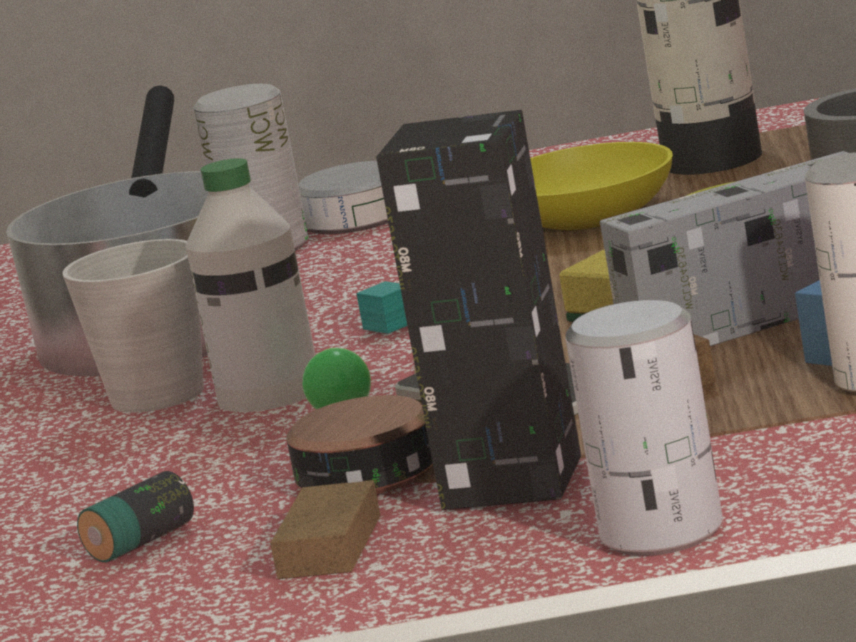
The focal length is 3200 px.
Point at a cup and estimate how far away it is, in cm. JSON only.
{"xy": [140, 322], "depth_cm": 205.1}
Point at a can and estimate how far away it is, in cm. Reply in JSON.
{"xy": [644, 427], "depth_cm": 165.2}
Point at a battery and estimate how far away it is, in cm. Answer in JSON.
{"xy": [135, 516], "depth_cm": 181.2}
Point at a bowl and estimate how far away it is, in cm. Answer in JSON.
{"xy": [593, 168], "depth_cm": 238.3}
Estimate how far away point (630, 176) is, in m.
2.366
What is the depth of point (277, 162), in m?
2.375
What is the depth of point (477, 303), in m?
1.750
